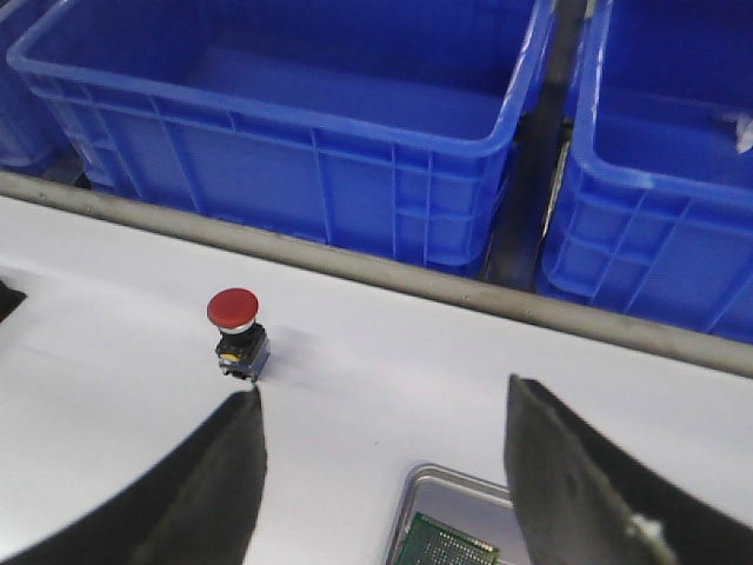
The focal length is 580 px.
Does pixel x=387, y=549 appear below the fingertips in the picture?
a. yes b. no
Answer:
a
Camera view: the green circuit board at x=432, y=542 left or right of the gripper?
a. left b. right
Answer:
b
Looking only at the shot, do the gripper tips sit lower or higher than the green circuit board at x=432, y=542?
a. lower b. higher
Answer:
b
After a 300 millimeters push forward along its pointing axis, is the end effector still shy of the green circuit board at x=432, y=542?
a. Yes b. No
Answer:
b
